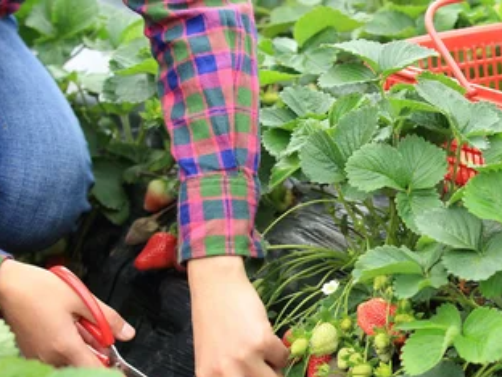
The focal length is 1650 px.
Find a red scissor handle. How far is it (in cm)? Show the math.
Location: (94, 311)
Opposite edges: (63, 266), (108, 363)
Size in pixels = √((108 - 63)² + (363 - 266)²) = 107 px
True size ≈ 8.3 cm
Distance from the camera = focal length · true size / size in pixels = 1650 · 8.3 / 107 = 128.0 cm
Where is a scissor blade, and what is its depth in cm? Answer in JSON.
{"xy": [139, 376], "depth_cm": 137.3}
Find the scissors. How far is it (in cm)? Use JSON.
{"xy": [108, 340], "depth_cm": 129.1}
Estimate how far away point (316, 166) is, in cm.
133.1
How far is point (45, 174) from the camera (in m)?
1.551
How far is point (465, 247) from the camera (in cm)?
123.9
